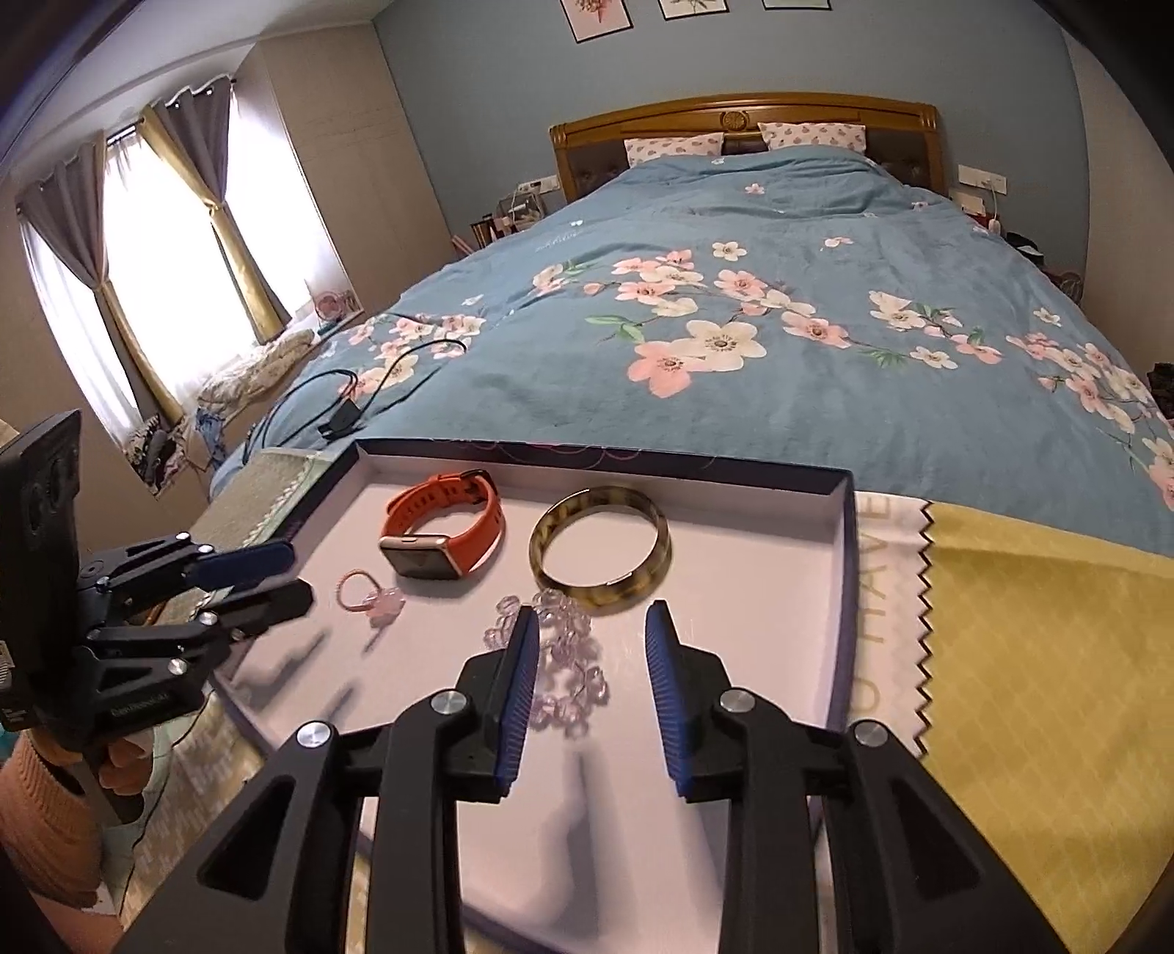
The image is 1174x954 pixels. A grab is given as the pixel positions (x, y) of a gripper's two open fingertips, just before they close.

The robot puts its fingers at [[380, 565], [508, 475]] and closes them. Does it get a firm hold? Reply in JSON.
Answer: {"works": false, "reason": "blocked"}

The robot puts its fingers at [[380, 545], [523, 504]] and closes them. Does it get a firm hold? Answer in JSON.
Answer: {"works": true}

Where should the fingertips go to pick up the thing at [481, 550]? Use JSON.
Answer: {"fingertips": [[379, 558], [521, 506]]}

